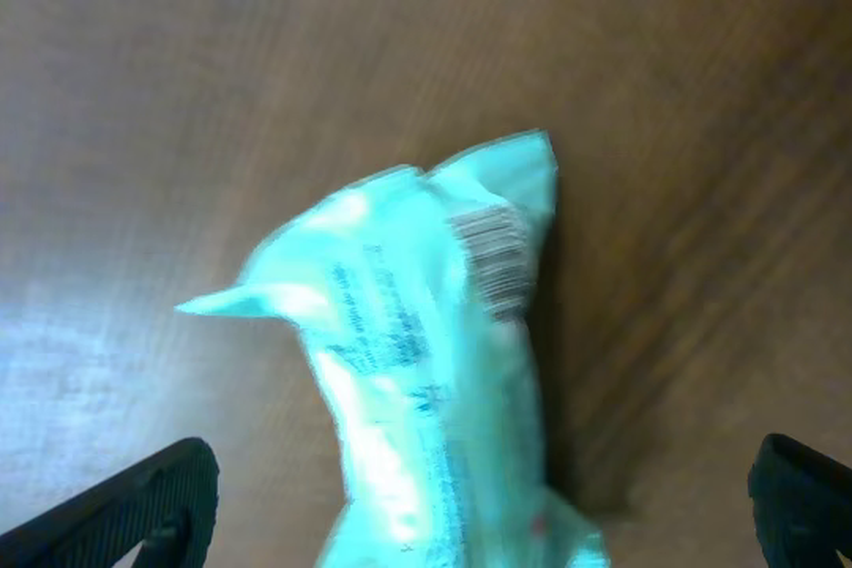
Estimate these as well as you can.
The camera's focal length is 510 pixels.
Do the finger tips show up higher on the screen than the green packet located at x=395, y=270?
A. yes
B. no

B

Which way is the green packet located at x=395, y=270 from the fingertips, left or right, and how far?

20mm left.

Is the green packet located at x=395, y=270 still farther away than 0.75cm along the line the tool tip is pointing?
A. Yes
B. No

A

